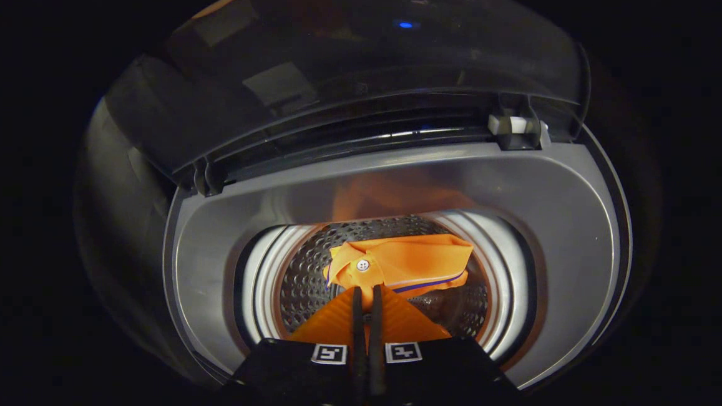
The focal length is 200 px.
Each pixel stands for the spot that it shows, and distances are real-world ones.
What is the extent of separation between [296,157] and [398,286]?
0.13 meters

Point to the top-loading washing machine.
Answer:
(555,220)

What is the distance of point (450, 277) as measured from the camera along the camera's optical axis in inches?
5.15

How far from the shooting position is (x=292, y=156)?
13.0cm

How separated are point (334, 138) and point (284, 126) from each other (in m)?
0.04

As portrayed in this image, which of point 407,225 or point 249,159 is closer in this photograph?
point 249,159

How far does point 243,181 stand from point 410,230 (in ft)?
0.46

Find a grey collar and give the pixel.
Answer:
(212, 252)

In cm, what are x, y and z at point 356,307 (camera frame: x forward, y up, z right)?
(10.5, -6.9, -0.3)

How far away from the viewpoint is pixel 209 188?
0.14 m

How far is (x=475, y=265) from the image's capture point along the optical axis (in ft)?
0.43

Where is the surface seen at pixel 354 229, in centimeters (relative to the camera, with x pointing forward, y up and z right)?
(17.1, -2.6, -0.6)

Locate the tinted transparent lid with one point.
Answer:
(336, 70)

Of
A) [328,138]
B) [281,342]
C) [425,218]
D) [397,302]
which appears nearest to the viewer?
[281,342]

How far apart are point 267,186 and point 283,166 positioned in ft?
0.06

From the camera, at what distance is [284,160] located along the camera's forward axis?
5.08 inches

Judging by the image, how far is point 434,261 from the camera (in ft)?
0.45

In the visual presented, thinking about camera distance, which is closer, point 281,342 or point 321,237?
point 281,342

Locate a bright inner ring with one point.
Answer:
(262, 282)

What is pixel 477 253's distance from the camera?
0.13 m

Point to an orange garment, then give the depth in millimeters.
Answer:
(415, 261), 139 millimeters

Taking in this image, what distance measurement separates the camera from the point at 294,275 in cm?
16.3
